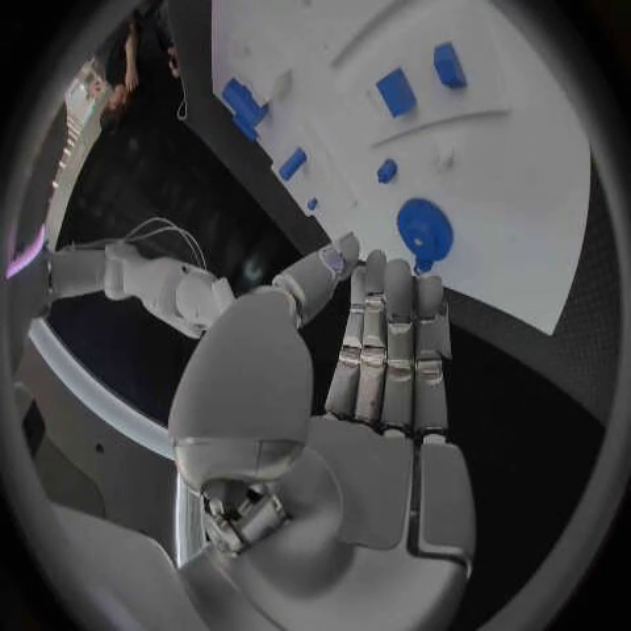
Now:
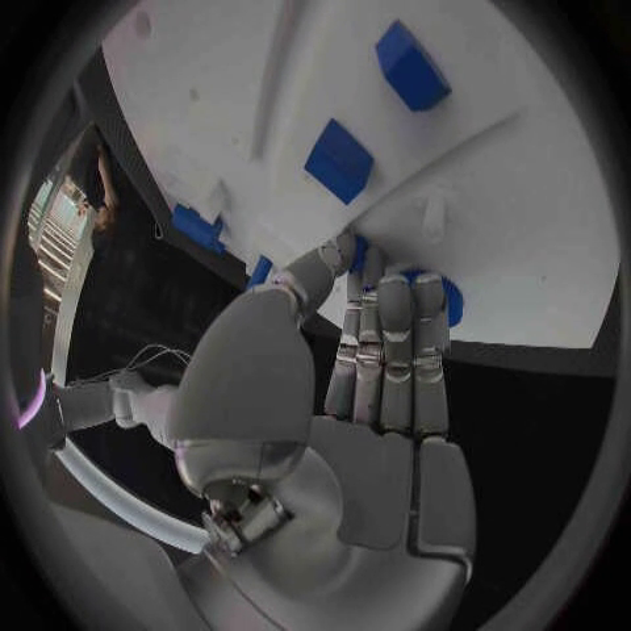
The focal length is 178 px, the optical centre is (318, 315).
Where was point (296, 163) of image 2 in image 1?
[362, 83]
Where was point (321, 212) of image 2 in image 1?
[367, 125]
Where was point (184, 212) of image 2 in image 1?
[238, 88]
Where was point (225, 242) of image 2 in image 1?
[260, 132]
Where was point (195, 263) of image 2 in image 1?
[210, 154]
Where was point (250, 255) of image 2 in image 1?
[284, 148]
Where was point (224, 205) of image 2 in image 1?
[277, 95]
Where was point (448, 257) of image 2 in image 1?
[448, 192]
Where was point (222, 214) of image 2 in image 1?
[271, 104]
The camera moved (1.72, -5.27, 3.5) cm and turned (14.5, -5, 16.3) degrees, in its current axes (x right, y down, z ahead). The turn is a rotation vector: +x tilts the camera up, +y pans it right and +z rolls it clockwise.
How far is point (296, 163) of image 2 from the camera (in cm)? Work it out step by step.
In image 1: (362, 83)
Lens distortion: too large to triangulate
Depth by eye ≈ 8.4 cm
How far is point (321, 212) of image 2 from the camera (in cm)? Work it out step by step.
In image 1: (367, 125)
Lens distortion: too large to triangulate
Depth by eye ≈ 10.8 cm
